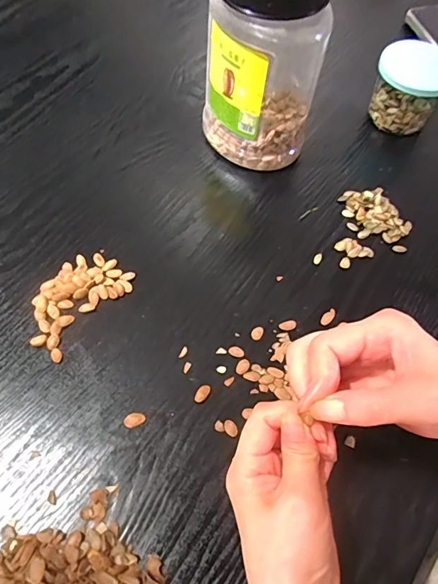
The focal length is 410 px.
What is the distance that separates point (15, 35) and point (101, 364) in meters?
0.471

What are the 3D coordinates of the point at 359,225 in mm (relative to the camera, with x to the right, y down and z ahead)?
(138, -63, 428)

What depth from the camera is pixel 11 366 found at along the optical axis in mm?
326

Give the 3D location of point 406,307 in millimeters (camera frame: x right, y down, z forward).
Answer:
(169, 16, 383)

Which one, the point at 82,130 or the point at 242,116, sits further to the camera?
the point at 82,130

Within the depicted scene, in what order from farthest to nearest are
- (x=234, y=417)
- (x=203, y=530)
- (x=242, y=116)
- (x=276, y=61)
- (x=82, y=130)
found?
(x=82, y=130), (x=242, y=116), (x=276, y=61), (x=234, y=417), (x=203, y=530)

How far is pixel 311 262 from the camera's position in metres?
0.402

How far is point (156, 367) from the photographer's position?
335mm

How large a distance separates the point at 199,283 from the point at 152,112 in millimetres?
235

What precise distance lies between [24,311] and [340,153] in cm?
36.6

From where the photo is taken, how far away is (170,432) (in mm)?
306

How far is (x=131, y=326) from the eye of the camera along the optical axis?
0.353 metres

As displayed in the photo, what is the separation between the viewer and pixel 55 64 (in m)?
0.538

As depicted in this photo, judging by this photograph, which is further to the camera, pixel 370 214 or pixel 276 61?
pixel 370 214

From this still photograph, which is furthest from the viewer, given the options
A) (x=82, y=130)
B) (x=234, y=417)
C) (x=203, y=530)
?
(x=82, y=130)

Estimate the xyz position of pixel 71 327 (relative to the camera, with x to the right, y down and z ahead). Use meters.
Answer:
(-0.126, 0.031, 0.347)

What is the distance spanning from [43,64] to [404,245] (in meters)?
0.471

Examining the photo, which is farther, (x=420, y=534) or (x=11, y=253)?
(x=11, y=253)

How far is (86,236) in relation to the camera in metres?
0.403

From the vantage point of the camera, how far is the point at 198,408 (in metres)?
0.318

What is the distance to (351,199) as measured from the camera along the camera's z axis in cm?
44.2

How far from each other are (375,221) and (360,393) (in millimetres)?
253

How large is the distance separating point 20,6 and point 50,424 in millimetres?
572
